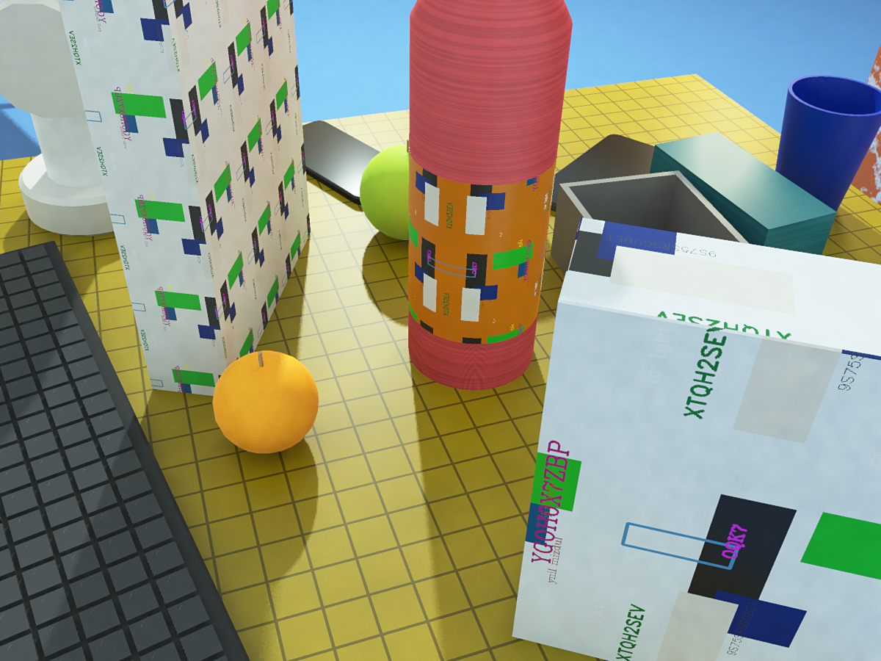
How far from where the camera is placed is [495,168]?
48.4cm

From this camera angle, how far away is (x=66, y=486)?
1.613ft

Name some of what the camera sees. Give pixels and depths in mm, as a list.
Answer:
- cup (826, 136): 712 mm

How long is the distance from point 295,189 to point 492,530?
1.031ft

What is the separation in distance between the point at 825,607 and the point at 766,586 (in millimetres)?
26

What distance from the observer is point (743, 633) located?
1.298ft

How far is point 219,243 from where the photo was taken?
0.521 metres

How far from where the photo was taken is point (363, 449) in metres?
0.542

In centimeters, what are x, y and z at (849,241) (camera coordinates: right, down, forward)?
(34.5, -7.5, 74.3)

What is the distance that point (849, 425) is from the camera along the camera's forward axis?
1.022 ft

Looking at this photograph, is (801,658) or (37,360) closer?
(801,658)

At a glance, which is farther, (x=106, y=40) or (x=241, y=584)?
(x=241, y=584)

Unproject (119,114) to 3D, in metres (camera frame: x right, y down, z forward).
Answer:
(-0.166, -0.111, 0.455)

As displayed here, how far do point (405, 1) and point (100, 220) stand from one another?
256.0 cm

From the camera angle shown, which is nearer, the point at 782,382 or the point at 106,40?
the point at 782,382

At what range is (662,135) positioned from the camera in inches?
35.04

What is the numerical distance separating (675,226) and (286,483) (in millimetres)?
377

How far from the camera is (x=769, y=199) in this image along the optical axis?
0.656 m
